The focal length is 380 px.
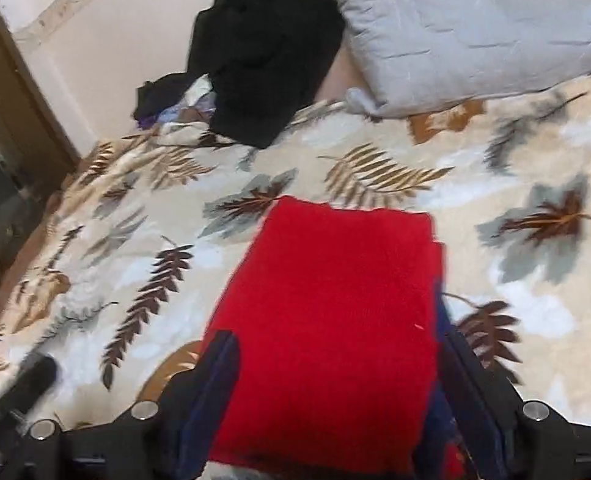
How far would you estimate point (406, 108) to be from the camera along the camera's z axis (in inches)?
20.40

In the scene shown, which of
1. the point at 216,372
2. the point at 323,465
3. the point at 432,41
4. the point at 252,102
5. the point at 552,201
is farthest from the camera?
the point at 252,102

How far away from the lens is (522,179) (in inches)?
14.56

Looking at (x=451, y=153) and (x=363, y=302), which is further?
(x=451, y=153)

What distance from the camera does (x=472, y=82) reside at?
473 millimetres

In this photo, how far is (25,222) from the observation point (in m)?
1.064

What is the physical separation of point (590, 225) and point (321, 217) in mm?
278

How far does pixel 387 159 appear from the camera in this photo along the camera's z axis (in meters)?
0.490

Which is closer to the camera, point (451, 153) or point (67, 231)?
point (451, 153)

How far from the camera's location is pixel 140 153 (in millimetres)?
797

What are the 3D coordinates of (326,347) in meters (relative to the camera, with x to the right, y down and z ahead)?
(0.021, 0.074, 0.252)

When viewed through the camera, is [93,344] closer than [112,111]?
Yes

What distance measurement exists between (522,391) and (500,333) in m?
0.056

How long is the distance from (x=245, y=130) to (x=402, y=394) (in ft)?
1.908

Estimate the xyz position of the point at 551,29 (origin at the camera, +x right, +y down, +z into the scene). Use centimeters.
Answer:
(38.8, -33.2, 41.4)

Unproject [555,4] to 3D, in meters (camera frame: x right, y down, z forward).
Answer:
(0.407, -0.385, 0.408)

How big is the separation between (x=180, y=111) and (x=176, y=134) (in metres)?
0.132

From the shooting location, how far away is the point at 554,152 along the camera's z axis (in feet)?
1.224

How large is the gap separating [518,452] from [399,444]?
13.3cm

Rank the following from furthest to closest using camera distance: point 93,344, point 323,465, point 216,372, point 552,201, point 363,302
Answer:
1. point 93,344
2. point 552,201
3. point 363,302
4. point 323,465
5. point 216,372

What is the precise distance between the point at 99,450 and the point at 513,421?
0.096 meters

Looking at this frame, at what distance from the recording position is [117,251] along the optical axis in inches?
20.67

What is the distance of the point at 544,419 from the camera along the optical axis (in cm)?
6.6
